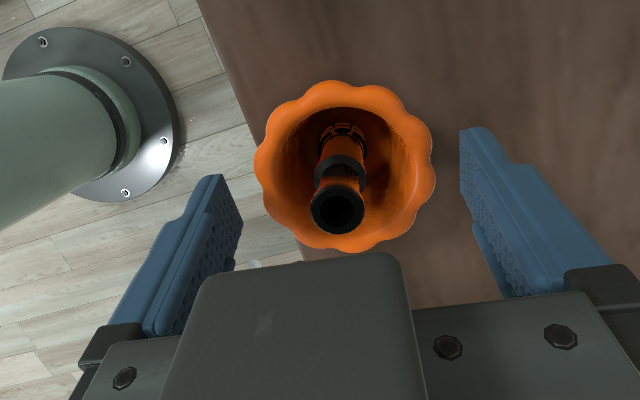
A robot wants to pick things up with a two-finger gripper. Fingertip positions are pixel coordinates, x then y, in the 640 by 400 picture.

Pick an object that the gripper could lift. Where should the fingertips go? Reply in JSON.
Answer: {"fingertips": [[299, 80], [383, 252]]}

